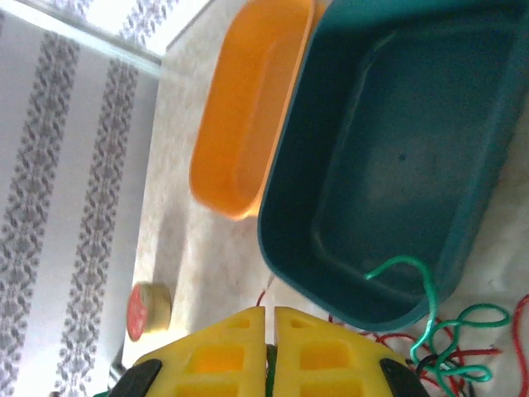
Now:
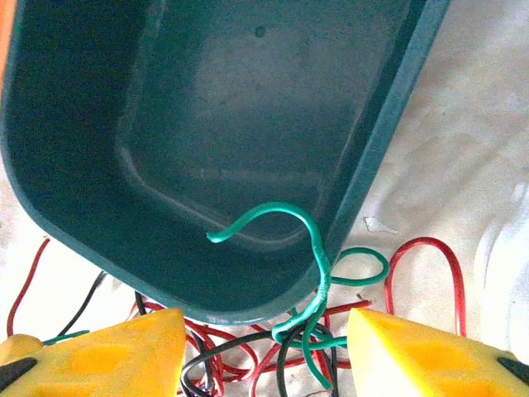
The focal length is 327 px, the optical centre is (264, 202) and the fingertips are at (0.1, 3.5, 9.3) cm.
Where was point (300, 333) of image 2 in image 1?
[434, 361]
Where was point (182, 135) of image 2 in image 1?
[351, 223]
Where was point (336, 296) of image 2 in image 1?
[472, 341]
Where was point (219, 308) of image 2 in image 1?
[369, 321]
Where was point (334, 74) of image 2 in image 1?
[453, 178]
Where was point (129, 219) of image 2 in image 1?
[318, 273]
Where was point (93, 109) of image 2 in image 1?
[300, 208]
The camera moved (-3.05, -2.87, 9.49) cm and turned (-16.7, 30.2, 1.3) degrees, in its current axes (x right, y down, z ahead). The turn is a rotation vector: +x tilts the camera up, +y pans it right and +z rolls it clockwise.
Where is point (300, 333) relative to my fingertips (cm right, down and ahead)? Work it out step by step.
Same point in image 1: (434, 361)
Lens distortion: small
Without the rotation = (434, 361) rotated by (16.7, -30.2, -1.3) degrees = (244, 242)
Disparity in y = 242 - 333 = -91 px
Pixels from centre = 242 - 202 = 40 px
Depth = (focal length * move down - pixels from centre * move ahead) / disparity = (327 * (-2.87) - 40 * 9.49) / (-91) = (-938.49 - 379.6) / (-91) = -1318.09 / (-91) = 14.5 cm
Right of the camera = (x - centre x) * depth / focal length = (300 - 264) * 14.5 / 327 = 1.6 cm
Down from the camera = (y - centre y) * depth / focal length = (333 - 202) * 14.5 / 327 = 5.8 cm
Offset = (right, down, depth) - fingertips = (1.6, 5.8, 14.5) - (0.1, 3.5, 9.3) = (1.5, 2.3, 5.2) cm
If I closed now, would that point be between the fingertips? no
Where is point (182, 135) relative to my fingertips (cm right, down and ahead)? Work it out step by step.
Same point in image 1: (351, 223)
Lens distortion: small
Without the rotation = (351, 223) rotated by (16.7, -30.2, -1.3) degrees = (173, 124)
Disparity in y = 124 - 135 = -11 px
Pixels from centre = 124 - 202 = -78 px
Depth = (focal length * move down - pixels from centre * move ahead) / disparity = (327 * (-2.87) - (-78) * 9.49) / (-11) = (-938.49 - (-740.22)) / (-11) = -198.27 / (-11) = 18.0 cm
Right of the camera = (x - centre x) * depth / focal length = (182 - 264) * 18.0 / 327 = -4.5 cm
Down from the camera = (y - centre y) * depth / focal length = (135 - 202) * 18.0 / 327 = -3.7 cm
Offset = (right, down, depth) - fingertips = (-4.5, -3.7, 18.0) - (0.1, 3.5, 9.3) = (-4.6, -7.2, 8.7) cm
If I closed now, would that point be between the fingertips? no
